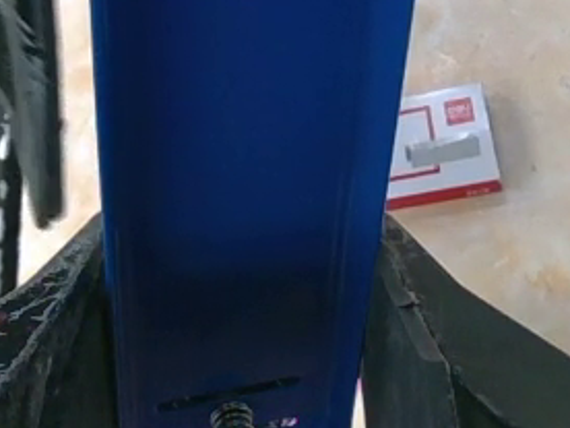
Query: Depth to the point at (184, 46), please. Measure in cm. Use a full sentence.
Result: The camera sees the point at (184, 46) at a depth of 9.2 centimeters.
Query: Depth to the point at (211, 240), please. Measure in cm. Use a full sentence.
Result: The camera sees the point at (211, 240) at a depth of 10.9 centimeters.
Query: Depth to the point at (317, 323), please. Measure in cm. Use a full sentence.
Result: The camera sees the point at (317, 323) at a depth of 12.1 centimeters.
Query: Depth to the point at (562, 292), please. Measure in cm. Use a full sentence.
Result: The camera sees the point at (562, 292) at a depth of 30.6 centimeters.
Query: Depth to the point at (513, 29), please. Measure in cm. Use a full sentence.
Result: The camera sees the point at (513, 29) at a depth of 33.9 centimeters.
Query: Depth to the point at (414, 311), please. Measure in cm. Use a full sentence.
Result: The camera sees the point at (414, 311) at a depth of 10.2 centimeters.
